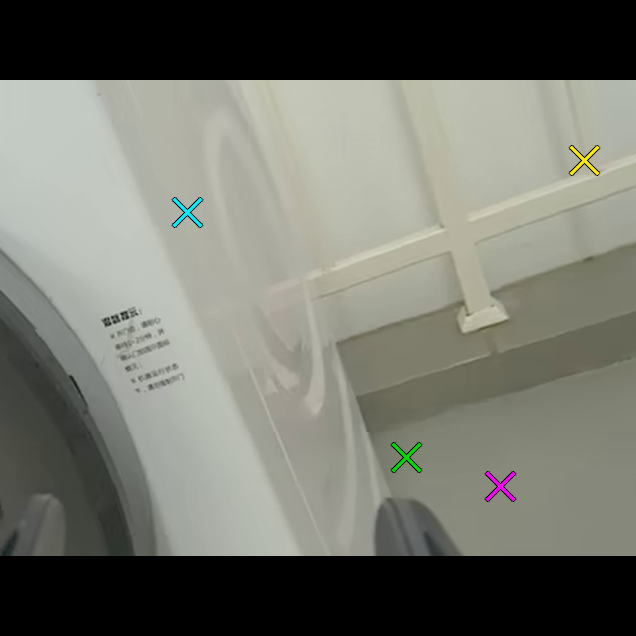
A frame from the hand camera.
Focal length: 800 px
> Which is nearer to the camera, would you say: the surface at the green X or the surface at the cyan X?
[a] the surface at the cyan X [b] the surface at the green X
a
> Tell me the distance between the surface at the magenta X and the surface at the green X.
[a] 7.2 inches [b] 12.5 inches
a
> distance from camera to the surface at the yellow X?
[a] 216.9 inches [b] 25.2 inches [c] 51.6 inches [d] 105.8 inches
c
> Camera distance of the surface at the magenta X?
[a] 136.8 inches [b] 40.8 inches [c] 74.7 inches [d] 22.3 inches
b
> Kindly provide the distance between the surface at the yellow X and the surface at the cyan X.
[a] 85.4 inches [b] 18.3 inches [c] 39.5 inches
c
